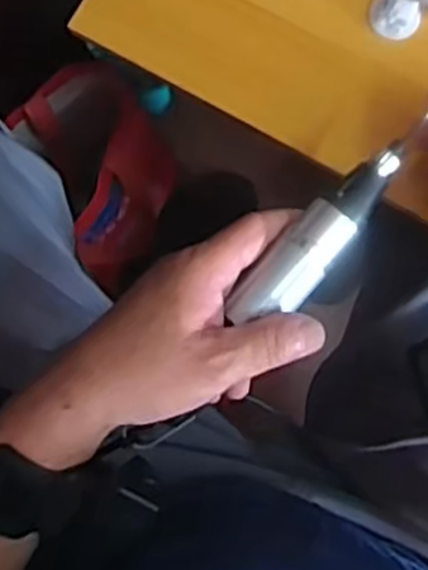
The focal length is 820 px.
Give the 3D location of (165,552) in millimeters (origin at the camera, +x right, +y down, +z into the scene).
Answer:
(-24, 135, 444)

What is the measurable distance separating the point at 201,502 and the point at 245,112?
9.56 inches

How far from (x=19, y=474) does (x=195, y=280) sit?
12.0cm

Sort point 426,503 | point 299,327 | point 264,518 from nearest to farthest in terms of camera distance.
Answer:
point 299,327 < point 264,518 < point 426,503

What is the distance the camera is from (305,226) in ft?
1.445

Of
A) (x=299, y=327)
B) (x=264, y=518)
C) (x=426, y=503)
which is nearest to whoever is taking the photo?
(x=299, y=327)

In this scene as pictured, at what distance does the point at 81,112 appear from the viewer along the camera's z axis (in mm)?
876

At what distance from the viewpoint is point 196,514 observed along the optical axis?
48.7 cm

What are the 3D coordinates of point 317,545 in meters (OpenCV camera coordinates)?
(0.057, 0.140, 0.468)

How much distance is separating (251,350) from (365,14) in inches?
10.30

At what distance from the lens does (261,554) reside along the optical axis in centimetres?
45.4

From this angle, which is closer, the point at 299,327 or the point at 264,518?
the point at 299,327

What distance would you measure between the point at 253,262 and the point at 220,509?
154mm

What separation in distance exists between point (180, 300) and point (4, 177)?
0.787ft

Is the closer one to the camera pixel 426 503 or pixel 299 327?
pixel 299 327

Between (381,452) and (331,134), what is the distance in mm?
216

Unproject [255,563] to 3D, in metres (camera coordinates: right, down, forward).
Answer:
(0.022, 0.141, 0.443)

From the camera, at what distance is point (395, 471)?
1.830 ft

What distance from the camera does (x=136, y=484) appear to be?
419 millimetres

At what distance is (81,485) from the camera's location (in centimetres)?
42.4

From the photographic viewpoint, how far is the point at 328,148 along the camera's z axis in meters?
0.523

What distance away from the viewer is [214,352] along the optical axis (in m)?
0.399
